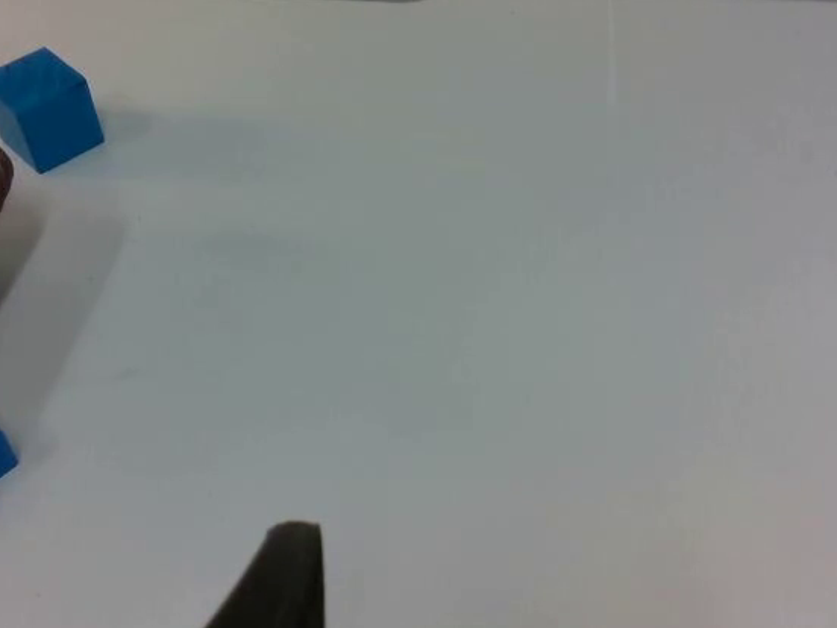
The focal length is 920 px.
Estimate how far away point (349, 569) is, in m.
0.418
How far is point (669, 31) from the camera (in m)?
0.703
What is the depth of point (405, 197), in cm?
58.3
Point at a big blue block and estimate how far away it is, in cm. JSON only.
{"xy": [38, 97], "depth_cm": 57.0}
